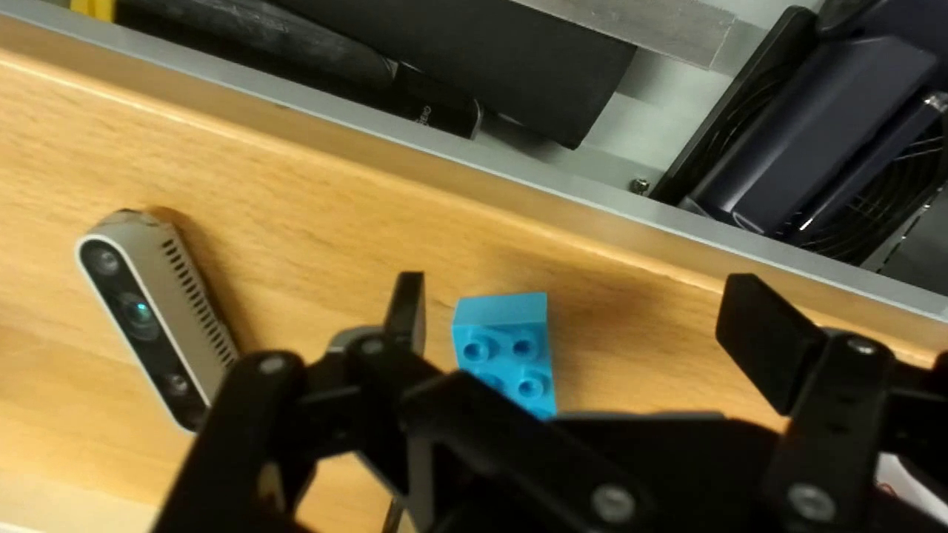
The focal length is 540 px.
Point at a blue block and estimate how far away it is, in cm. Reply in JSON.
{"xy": [498, 326], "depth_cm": 16.8}
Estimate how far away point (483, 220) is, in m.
0.179
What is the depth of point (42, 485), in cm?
27.0
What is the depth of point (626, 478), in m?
0.071
